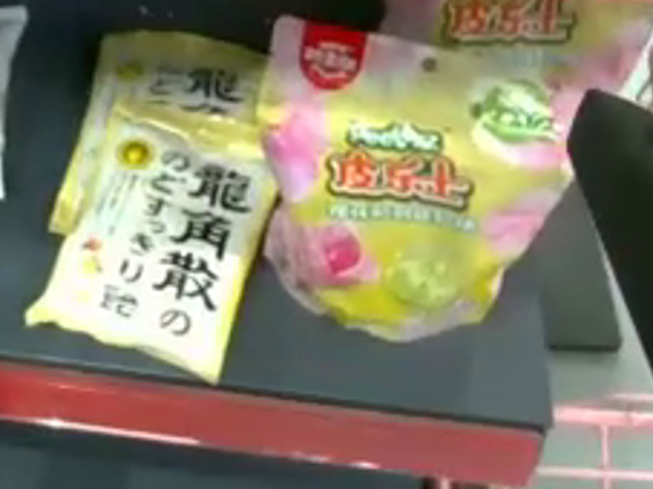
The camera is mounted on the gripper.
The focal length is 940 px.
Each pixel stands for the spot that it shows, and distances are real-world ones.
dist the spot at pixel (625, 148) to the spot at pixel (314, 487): 89 centimeters
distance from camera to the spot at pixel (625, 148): 13 centimeters
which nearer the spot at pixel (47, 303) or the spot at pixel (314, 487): the spot at pixel (47, 303)
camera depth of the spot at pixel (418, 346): 65 centimeters
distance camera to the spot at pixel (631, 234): 13 centimeters
